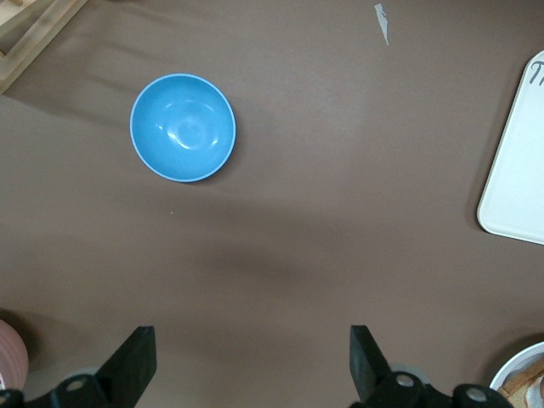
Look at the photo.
The forward distance from the fingertips along the tool axis to the bowl @ (182, 116) is 29.7 centimeters.
Seen from the hand camera, aiming at the bowl @ (182, 116) calls for a shift up.
The side-to-side move that centers the gripper on the bowl @ (182, 116) is 11.6 centimeters left.
